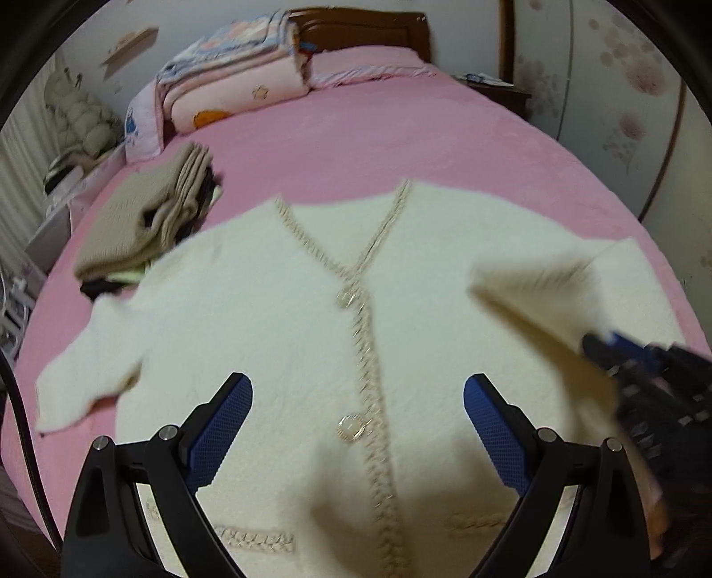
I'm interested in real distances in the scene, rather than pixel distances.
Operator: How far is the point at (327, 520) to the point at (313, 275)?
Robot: 235 mm
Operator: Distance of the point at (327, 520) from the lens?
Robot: 146 mm
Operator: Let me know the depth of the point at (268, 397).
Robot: 212 mm
